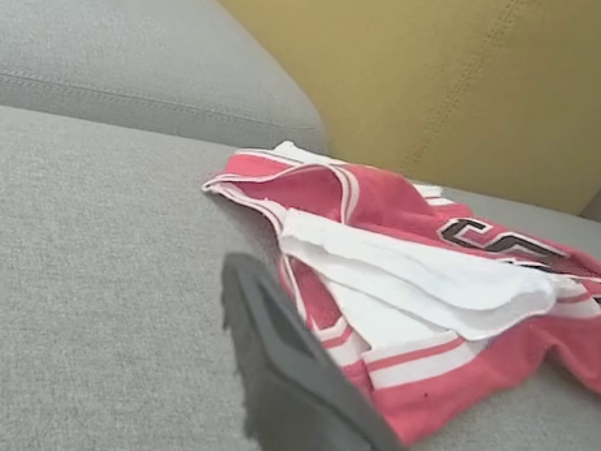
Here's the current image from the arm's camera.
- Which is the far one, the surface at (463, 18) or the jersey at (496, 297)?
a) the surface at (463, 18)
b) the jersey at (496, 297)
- a) the surface at (463, 18)
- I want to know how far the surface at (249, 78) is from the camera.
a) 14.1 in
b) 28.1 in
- b) 28.1 in
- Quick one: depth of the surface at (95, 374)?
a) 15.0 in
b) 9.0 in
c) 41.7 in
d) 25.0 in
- b) 9.0 in
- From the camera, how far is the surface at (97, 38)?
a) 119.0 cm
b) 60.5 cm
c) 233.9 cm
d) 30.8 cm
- b) 60.5 cm
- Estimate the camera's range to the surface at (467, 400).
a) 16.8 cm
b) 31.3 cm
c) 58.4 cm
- b) 31.3 cm
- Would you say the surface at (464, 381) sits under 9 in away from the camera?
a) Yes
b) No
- b) No
